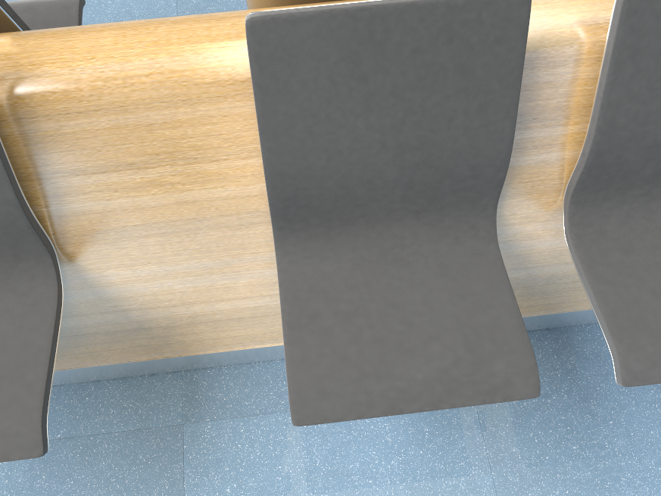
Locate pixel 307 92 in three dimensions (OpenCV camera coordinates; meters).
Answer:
(-0.04, -0.28, 1.21)

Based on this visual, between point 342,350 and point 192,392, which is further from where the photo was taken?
point 192,392

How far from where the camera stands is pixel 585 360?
1.75m

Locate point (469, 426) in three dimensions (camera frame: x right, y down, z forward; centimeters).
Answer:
(35, 44, 167)

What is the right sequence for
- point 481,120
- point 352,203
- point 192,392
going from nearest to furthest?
point 481,120 < point 352,203 < point 192,392

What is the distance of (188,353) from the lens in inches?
67.4

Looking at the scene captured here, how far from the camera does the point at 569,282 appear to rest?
66.9 inches

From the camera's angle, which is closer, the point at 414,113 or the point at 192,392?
the point at 414,113

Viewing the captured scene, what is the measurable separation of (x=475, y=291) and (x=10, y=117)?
979 mm

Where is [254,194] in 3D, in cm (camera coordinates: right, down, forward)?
(-16, -11, 142)

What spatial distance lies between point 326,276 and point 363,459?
19.6 inches

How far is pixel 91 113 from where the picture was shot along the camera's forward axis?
4.13 feet

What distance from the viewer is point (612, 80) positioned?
4.14 ft

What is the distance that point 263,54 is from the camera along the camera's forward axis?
45.5 inches

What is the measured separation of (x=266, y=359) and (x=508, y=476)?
66 cm

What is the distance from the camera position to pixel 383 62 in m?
1.19

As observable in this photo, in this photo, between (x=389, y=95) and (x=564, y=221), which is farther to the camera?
(x=564, y=221)

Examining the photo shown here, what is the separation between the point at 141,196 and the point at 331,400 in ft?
1.87

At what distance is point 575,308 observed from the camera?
1765mm

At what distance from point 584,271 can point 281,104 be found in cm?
74

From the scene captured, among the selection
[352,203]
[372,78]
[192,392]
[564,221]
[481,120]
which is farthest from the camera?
[192,392]

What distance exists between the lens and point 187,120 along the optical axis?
1289 millimetres

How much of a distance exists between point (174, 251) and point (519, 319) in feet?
2.48
